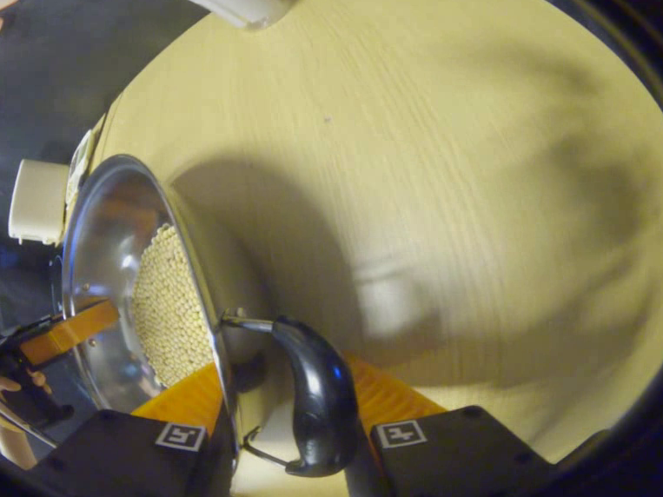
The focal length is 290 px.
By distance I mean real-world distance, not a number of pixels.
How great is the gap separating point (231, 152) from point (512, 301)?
0.215 metres

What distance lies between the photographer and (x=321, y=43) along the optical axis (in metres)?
0.161

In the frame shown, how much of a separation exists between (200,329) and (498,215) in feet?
0.700

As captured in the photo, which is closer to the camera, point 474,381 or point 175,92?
point 474,381

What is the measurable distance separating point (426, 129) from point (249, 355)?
0.150m

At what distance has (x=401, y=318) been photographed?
137 mm

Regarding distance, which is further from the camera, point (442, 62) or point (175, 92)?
point (175, 92)

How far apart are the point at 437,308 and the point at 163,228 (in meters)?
0.221

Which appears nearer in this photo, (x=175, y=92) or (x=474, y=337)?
(x=474, y=337)

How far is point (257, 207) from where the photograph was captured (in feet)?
0.588

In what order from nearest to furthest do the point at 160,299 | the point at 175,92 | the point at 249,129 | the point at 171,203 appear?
the point at 171,203 < the point at 249,129 < the point at 160,299 < the point at 175,92

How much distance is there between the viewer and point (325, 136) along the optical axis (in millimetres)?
159

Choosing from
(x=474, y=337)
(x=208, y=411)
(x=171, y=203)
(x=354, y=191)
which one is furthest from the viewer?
(x=354, y=191)

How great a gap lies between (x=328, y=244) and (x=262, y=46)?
218 mm

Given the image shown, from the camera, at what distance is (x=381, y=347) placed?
5.53 inches

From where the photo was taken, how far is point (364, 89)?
0.484ft

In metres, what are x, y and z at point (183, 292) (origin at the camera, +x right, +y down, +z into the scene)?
(-0.117, 0.041, 0.198)

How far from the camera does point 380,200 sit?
0.144 metres

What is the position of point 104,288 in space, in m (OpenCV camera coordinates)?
(-0.233, 0.052, 0.218)

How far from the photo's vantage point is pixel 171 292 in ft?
0.675

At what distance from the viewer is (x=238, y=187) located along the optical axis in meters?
0.188

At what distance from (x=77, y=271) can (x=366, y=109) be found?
31.1cm

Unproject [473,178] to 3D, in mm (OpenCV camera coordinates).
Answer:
(72, -38, 123)
